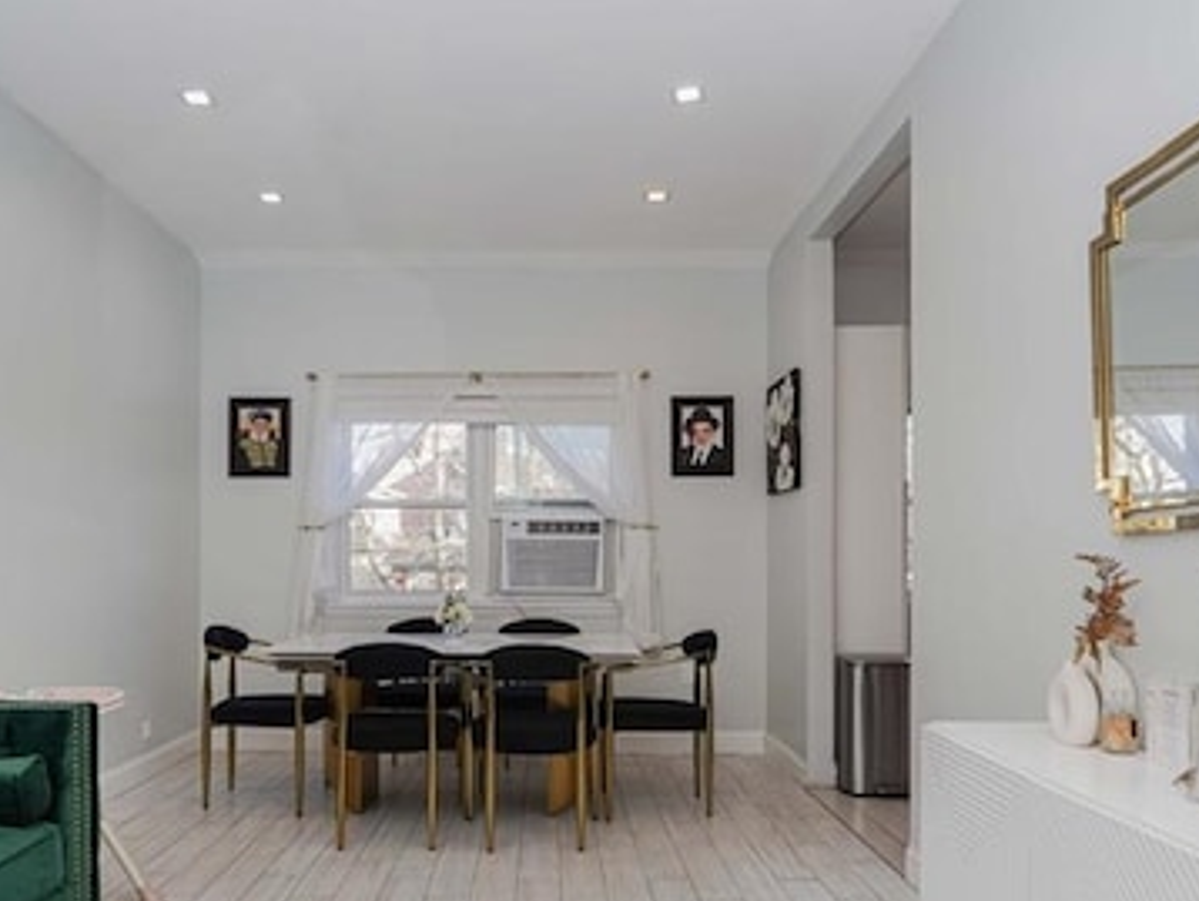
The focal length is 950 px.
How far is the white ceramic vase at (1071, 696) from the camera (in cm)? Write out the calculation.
Endpoints: (1074, 655), (1073, 746)
Actual size ≈ 21.1 cm
Apparent size = √((1074 − 1073)² + (746 − 655)²) = 91 px
Depth = focal length × actual size / apparent size = 950 × 21.1 / 91 = 220.3 cm
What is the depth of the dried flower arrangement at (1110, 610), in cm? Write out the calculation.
Endpoints: (1091, 553), (1091, 656)
Actual size ≈ 24.1 cm
Apparent size = 656 − 553 = 103 px
Depth = focal length × actual size / apparent size = 950 × 24.1 / 103 = 222.3 cm
